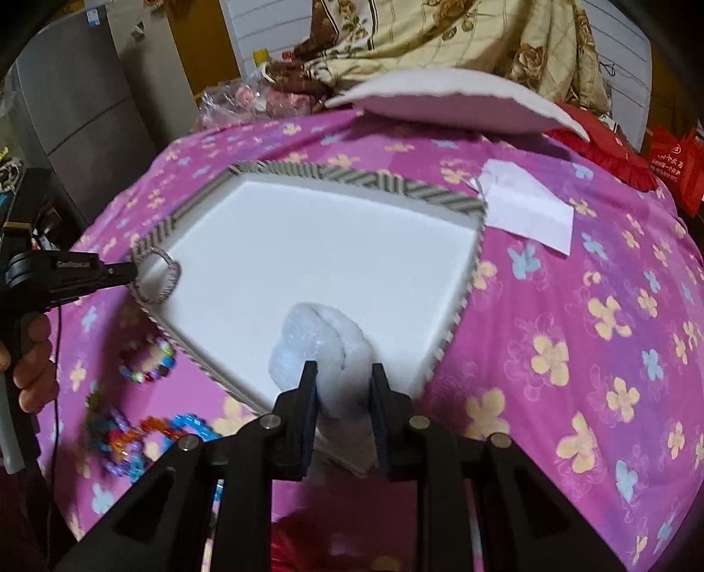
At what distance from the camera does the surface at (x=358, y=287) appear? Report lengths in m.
0.210 meters

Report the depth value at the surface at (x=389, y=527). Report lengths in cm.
10.9 centimeters

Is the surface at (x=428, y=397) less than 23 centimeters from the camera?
yes

